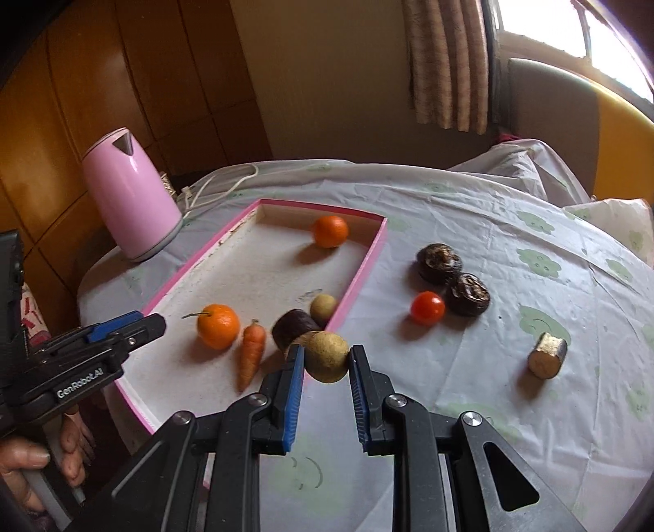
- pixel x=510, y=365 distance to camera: 160 mm
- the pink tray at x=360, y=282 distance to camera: 232 mm
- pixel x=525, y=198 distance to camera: 304 mm
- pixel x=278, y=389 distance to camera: 85 mm
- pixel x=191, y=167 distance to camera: 1128 mm
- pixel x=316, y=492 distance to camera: 125 mm
